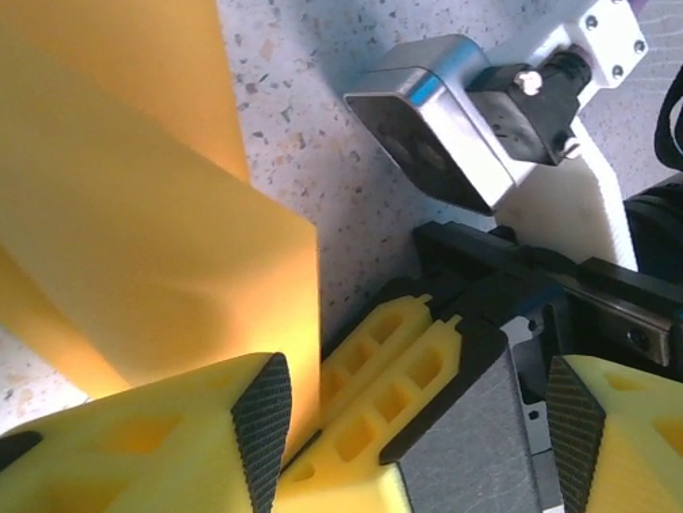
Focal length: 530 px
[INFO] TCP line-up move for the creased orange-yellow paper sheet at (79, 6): Left: 65mm, then up: 58mm
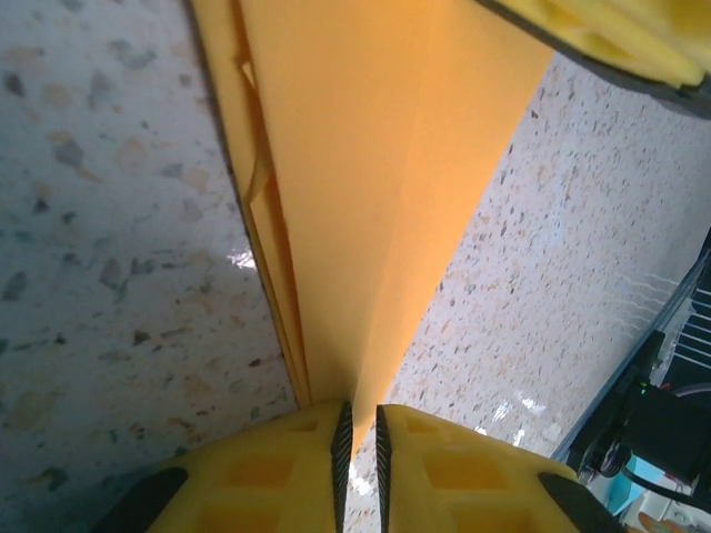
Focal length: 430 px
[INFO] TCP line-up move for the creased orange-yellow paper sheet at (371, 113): Right: 1mm, then up: 63mm
